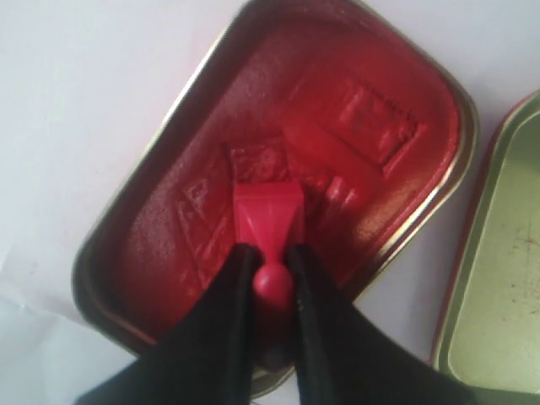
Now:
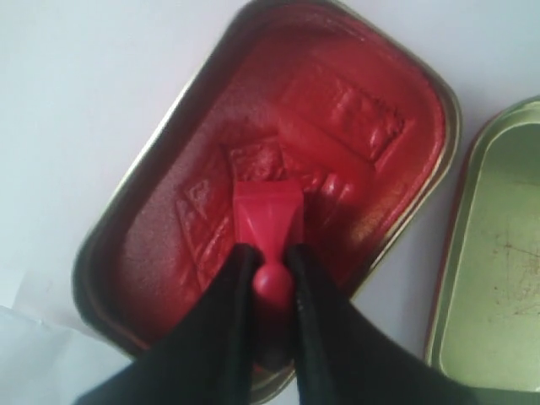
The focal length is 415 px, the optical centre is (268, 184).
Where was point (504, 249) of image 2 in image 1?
[524, 244]
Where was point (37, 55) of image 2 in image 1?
out of view
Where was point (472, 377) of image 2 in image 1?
[481, 377]
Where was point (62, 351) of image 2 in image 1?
[48, 337]
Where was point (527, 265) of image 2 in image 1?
out of view
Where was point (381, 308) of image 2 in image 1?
[389, 303]
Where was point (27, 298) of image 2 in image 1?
[10, 280]
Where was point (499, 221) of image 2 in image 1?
[521, 214]
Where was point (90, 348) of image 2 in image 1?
[77, 335]
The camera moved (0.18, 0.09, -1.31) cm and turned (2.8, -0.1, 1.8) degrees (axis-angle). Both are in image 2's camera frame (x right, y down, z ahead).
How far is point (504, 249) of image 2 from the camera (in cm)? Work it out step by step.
Match in image 1: (524, 244)
Lens distortion: small
Without the rotation = (524, 244) rotated by (-2.8, 0.1, -1.8) degrees = (529, 257)
Disparity in x = 529 − 504 = 25 px
Pixels from centre = 529 − 268 = 261 px
Depth = (focal length × move right − pixels from centre × move ahead) / disparity = (415 × 0.18 − 261 × (-1.31)) / 25 = (74.7 − (-341.91)) / 25 = 416.61 / 25 = 16.7 cm
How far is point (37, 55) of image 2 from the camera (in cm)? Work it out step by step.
Match in image 1: out of view, so can't triangulate
Depth ≈ 14.9 cm
